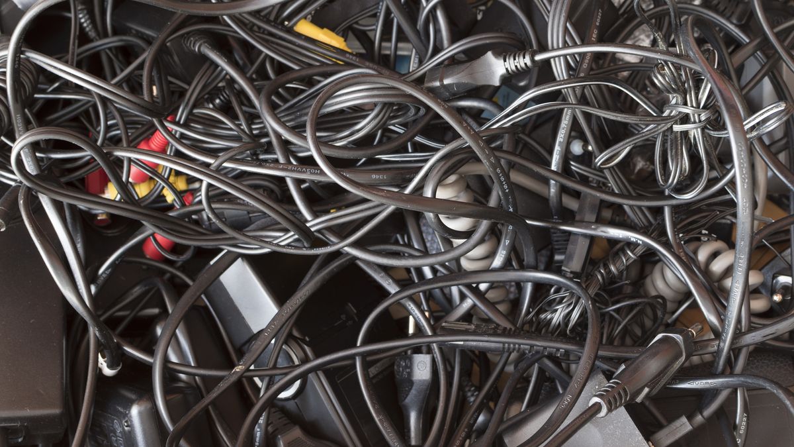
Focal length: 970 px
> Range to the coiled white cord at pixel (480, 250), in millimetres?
471
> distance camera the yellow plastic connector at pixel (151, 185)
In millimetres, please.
512
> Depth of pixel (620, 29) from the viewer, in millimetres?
479
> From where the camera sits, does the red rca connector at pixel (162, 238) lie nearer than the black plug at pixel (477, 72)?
No.
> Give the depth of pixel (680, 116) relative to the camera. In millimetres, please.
412
